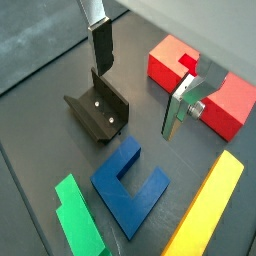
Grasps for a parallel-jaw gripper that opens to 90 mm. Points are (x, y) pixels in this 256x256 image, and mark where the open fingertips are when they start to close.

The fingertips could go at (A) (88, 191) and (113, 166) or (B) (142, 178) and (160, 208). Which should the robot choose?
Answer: B

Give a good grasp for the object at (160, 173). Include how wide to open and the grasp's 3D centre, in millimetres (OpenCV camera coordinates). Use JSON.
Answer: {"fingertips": [[104, 217], [128, 187]], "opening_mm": 57, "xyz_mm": [-15, 98, 276]}

